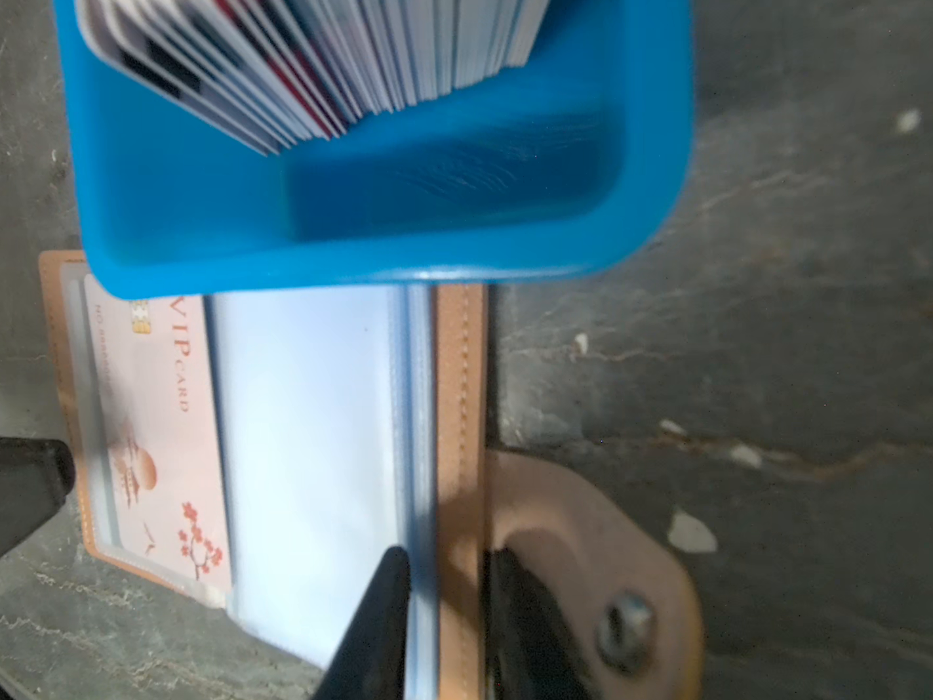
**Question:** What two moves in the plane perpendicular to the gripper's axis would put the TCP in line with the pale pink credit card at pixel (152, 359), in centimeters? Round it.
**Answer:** left 9 centimeters; up 2 centimeters

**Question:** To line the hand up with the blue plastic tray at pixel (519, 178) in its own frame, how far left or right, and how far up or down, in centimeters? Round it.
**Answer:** right 1 centimeter; up 7 centimeters

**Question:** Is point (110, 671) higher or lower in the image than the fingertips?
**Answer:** lower

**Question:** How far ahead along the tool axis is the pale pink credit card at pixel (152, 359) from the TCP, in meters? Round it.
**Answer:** 0.05 meters

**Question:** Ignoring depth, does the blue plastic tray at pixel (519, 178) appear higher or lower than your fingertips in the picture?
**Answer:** higher

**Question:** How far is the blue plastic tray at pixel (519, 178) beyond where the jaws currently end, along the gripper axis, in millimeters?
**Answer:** 25 millimeters

